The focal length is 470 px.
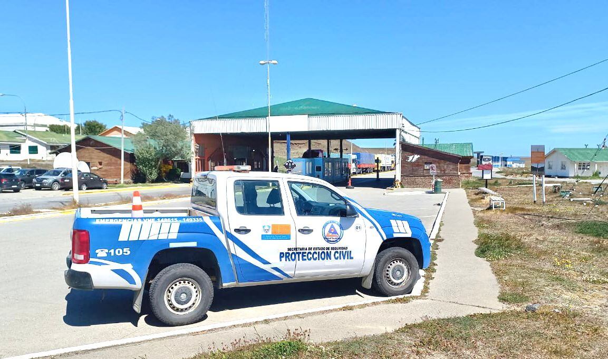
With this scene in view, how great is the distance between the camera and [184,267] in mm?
5949

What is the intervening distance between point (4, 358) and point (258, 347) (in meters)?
2.66

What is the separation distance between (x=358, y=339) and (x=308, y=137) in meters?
48.1

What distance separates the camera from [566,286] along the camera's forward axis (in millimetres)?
7438

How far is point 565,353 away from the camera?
4.69 meters

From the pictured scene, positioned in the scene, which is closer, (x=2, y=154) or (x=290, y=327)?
(x=290, y=327)

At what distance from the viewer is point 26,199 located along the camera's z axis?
89.0 ft

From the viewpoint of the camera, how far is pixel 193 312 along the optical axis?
5.98 meters

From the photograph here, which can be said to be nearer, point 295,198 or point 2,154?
point 295,198

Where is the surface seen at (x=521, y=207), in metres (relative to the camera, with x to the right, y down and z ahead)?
(9.81, 1.25, 21.31)

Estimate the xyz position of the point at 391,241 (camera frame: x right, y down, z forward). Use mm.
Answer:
(1366, 967, 7383)

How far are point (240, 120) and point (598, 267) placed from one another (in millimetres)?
36723

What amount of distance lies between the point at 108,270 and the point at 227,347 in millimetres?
1732

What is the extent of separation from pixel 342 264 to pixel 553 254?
573cm

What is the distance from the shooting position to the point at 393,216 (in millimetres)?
7301

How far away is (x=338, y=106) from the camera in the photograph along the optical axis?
43.4 metres

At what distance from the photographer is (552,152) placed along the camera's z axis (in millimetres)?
75688

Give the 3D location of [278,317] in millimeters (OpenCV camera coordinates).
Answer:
(-341, 1815, 6250)

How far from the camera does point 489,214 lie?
18.5 m

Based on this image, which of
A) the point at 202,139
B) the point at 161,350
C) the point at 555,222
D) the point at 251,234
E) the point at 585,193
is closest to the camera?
the point at 161,350

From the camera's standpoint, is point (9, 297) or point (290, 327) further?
point (9, 297)

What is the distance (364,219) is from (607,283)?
13.8 feet

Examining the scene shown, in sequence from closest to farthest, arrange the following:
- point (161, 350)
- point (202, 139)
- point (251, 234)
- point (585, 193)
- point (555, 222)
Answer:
point (161, 350) → point (251, 234) → point (555, 222) → point (585, 193) → point (202, 139)
